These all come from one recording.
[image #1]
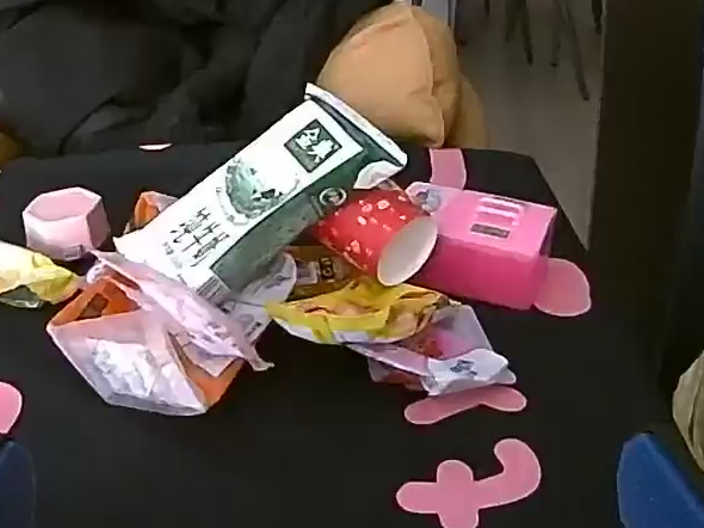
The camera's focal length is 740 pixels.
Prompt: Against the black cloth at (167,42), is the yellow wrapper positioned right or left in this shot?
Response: right

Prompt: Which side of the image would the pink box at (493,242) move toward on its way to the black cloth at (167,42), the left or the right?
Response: left

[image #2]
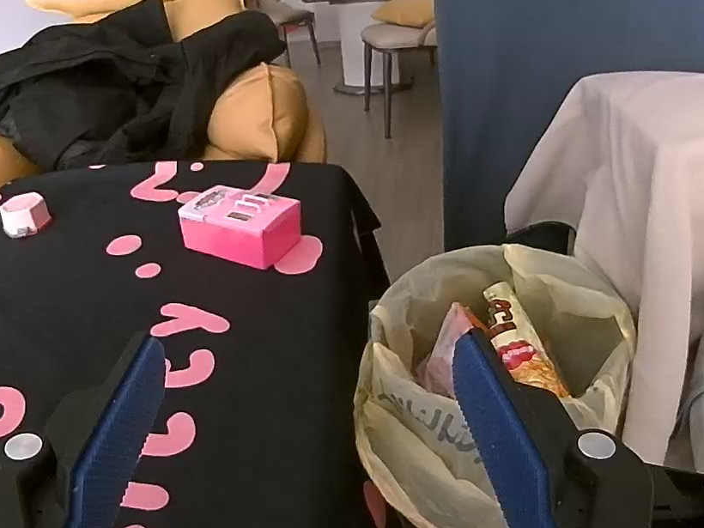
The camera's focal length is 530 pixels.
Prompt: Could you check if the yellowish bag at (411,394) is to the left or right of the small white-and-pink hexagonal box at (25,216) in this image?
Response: right

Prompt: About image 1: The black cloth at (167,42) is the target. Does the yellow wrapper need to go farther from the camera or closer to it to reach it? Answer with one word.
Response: farther

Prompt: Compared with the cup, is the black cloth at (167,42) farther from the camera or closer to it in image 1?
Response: farther

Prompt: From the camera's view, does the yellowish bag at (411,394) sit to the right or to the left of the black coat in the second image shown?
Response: right

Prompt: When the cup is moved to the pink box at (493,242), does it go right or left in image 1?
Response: right

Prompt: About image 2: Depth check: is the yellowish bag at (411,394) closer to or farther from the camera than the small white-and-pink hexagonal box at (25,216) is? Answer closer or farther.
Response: closer

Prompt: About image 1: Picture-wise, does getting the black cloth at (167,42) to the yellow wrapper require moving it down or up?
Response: down

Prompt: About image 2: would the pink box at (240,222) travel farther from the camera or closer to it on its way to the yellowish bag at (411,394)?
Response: closer

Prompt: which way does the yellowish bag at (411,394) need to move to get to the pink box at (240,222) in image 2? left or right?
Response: left

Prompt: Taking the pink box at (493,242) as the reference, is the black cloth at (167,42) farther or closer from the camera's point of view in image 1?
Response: farther

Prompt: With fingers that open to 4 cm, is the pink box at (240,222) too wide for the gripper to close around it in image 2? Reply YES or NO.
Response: YES

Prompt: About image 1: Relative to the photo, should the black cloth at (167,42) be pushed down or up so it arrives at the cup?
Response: down

